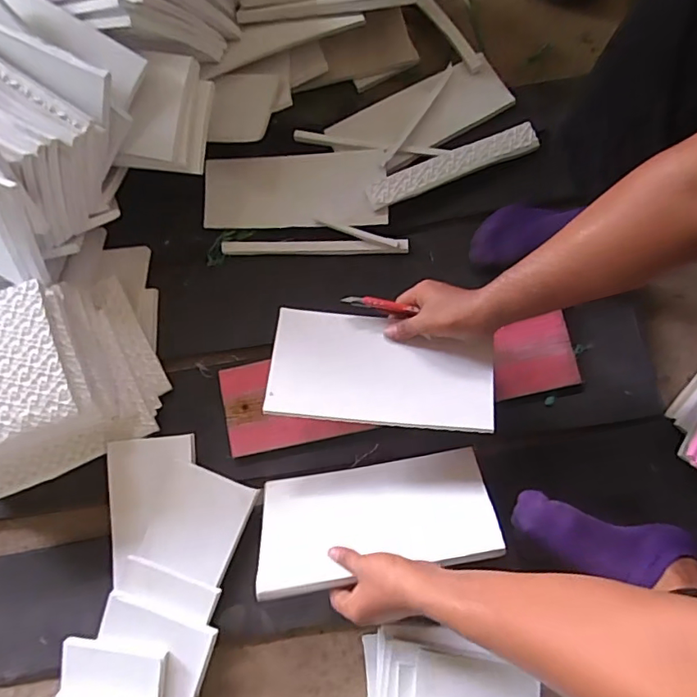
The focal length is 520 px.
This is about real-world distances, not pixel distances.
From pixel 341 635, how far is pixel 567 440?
1.300ft

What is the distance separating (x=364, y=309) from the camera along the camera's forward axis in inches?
25.72

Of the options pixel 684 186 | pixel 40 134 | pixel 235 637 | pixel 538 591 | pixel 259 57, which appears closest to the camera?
pixel 684 186

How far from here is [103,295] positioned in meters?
0.74

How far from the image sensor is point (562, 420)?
2.242 feet

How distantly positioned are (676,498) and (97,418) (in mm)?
730

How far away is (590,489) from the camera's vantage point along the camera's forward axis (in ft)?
2.15

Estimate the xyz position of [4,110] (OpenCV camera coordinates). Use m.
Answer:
(-0.398, -0.279, 0.631)

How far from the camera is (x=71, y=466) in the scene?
2.438 ft

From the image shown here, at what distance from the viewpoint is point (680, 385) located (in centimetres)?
67.6

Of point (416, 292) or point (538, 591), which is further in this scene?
point (416, 292)

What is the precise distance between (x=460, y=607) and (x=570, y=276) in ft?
1.07

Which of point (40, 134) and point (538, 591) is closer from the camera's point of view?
point (538, 591)

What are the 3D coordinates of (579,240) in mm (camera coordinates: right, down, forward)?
(222, -104, 477)

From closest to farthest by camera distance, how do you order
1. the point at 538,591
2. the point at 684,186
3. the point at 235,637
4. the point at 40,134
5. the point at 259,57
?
1. the point at 684,186
2. the point at 538,591
3. the point at 40,134
4. the point at 235,637
5. the point at 259,57

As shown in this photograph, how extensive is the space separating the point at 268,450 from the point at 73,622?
33.7 centimetres

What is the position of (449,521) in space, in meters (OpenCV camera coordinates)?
(0.123, 0.206, 0.614)

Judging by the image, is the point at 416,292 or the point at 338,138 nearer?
the point at 416,292

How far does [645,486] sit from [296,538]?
0.45 m

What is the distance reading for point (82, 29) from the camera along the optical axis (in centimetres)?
67.4

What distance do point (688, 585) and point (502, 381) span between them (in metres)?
0.31

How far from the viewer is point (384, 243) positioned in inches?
29.68

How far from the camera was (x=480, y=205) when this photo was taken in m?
0.75
